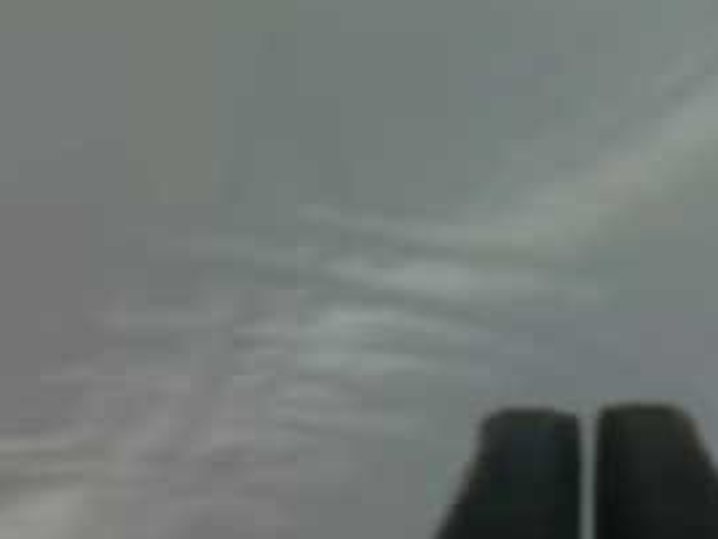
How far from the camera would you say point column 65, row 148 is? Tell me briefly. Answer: About 12.5 inches from the camera.
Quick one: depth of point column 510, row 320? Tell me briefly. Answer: Its depth is about 12.9 inches.
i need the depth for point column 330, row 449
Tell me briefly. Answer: 12.2 inches or so.
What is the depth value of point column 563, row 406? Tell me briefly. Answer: I'd say 12.8 inches.
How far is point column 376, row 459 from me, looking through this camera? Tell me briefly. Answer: Around 12.3 inches.
